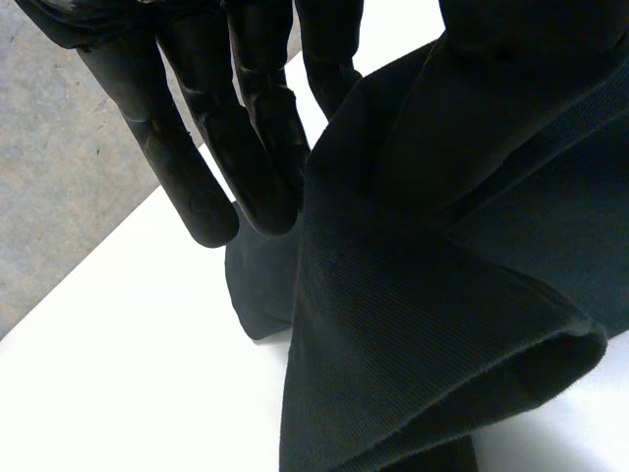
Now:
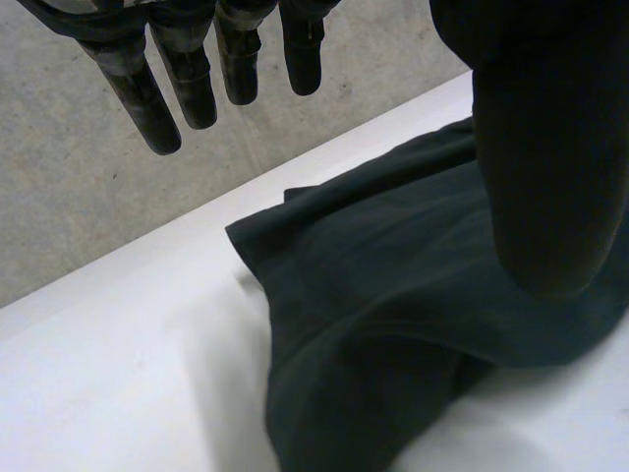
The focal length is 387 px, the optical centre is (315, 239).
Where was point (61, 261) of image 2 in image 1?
[78, 243]
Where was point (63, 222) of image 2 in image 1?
[67, 208]
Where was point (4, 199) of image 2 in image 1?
[4, 202]
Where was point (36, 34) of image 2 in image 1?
out of view
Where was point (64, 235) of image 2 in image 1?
[72, 220]
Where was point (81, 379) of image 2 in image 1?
[149, 341]
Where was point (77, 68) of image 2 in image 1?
[18, 49]
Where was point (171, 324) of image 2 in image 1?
[207, 279]
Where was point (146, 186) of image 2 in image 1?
[131, 153]
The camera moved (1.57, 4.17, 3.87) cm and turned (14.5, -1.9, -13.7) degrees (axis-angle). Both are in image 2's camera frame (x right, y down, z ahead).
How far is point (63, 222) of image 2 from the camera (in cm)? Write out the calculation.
In image 1: (67, 208)
Lens distortion: small
Corrected for the turn = (67, 208) rotated by (-14.5, 1.9, 13.7) degrees = (89, 250)
Shift in y = 250 - 222 = 28 px
Pixels from centre = 250 - 239 = 11 px
Depth = (focal length * move down - pixels from centre * move ahead) / shift = (387 * 4.17 - 11 * 3.87) / 28 = (1613.79 - 42.57) / 28 = 1571.22 / 28 = 56.1 cm
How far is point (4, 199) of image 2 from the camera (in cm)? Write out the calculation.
In image 1: (4, 202)
Lens distortion: small
Corrected for the turn = (4, 202) rotated by (-14.5, 1.9, 13.7) degrees = (34, 230)
Shift in y = 230 - 199 = 31 px
Pixels from centre = 230 - 239 = -9 px
Depth = (focal length * move down - pixels from centre * move ahead) / shift = (387 * 4.17 - (-9) * 3.87) / 31 = (1613.79 - (-34.83)) / 31 = 1648.62 / 31 = 53.2 cm
